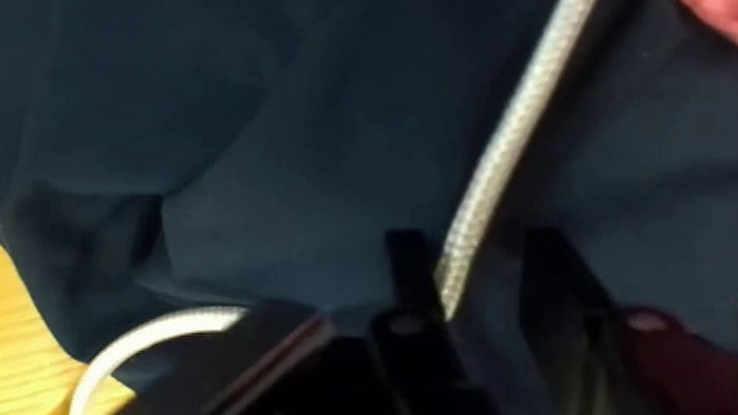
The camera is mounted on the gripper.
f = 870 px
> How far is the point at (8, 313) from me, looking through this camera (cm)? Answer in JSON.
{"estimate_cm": 31.8}
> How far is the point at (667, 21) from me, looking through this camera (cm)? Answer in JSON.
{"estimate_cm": 17.2}
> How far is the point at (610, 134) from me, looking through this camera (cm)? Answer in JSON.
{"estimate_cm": 17.7}
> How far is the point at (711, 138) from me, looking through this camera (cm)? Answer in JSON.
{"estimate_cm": 18.2}
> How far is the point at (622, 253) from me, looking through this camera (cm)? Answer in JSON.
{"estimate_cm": 19.2}
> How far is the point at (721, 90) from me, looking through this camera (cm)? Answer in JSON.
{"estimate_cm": 17.9}
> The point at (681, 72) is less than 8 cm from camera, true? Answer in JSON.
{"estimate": false}
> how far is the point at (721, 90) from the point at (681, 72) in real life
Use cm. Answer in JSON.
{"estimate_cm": 1.0}
